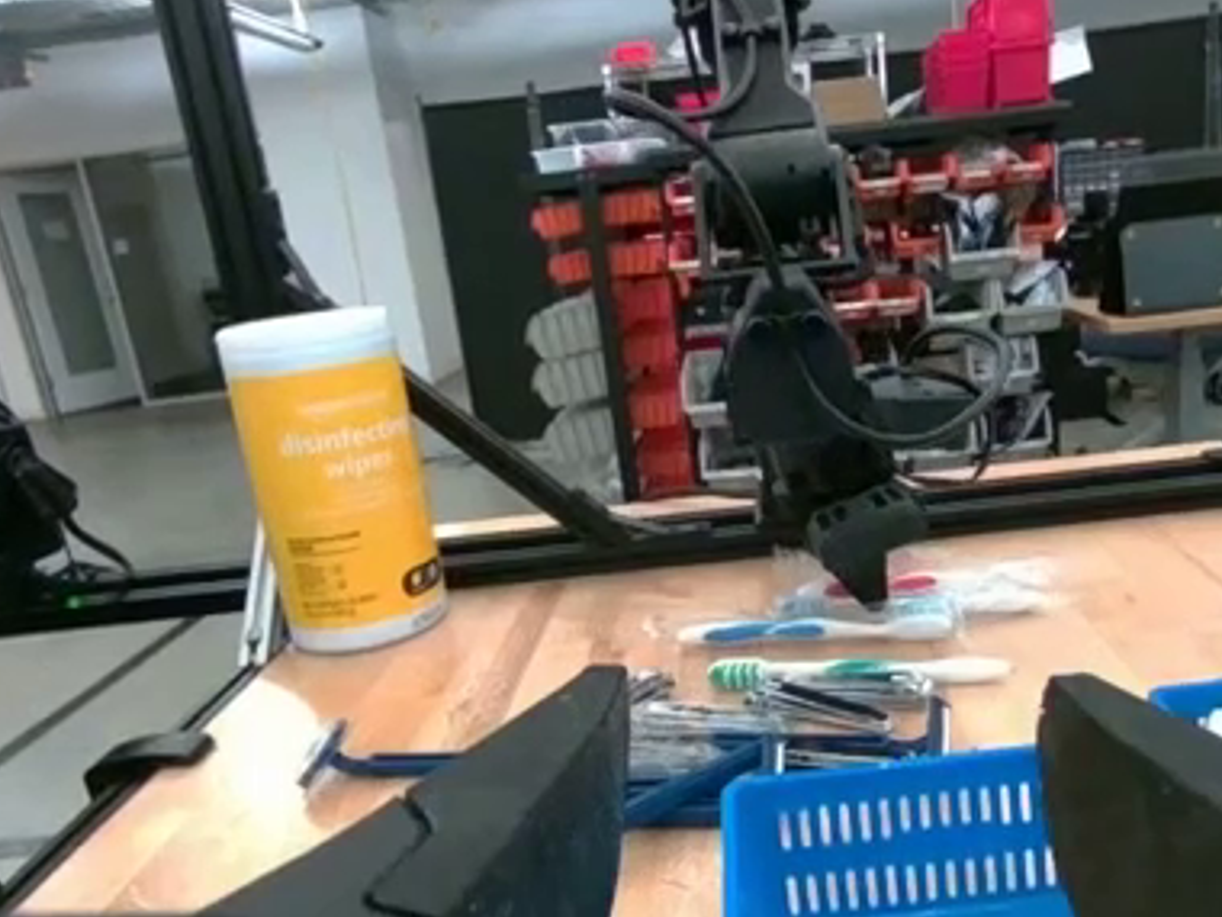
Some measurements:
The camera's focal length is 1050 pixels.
If the photo were mistakenly rotated 180 degrees and then flipped left-to-right, which side of centre would the yellow-labelled roll be on, left or right?

left

Which way should the gripper drift, left or right, to bump into the yellow-labelled roll?

left

